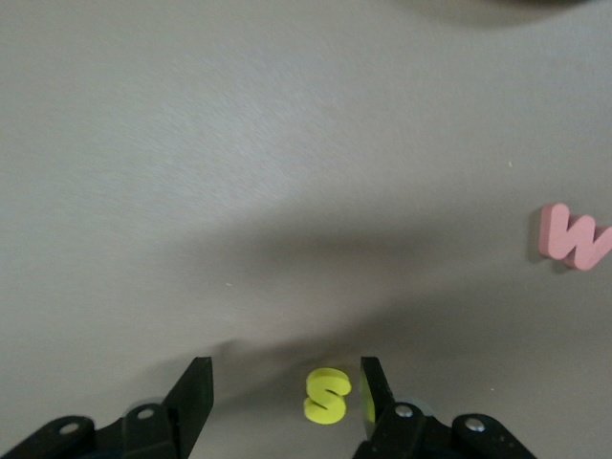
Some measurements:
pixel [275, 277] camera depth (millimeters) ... 174
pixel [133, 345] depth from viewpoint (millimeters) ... 175
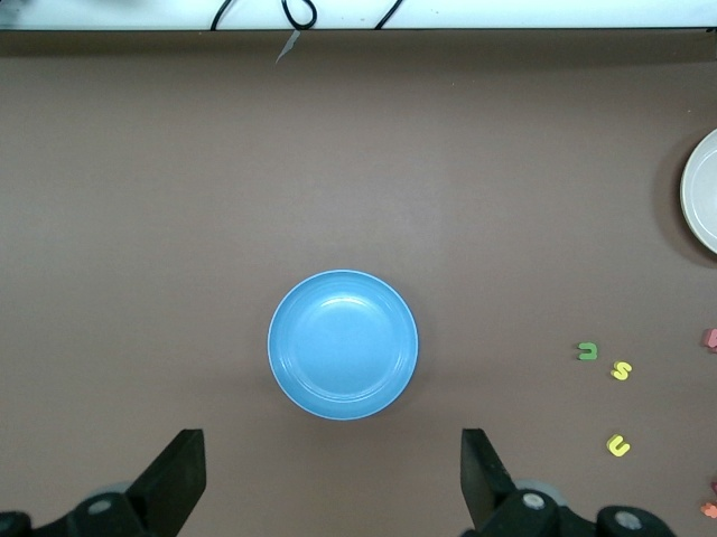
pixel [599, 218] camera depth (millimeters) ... 592
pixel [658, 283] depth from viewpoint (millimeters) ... 590
